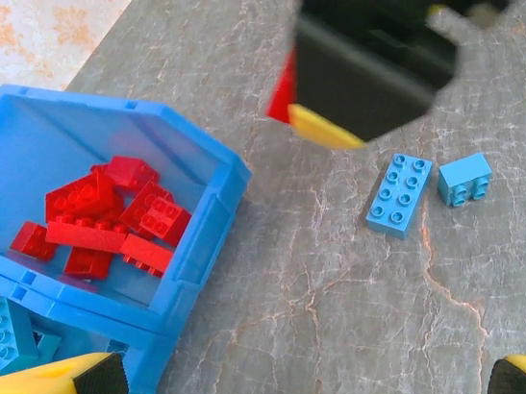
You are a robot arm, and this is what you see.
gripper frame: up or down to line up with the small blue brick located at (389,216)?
Down.

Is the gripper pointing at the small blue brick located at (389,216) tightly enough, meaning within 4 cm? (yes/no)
No.

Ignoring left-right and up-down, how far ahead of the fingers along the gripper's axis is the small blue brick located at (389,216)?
~19.8 cm.

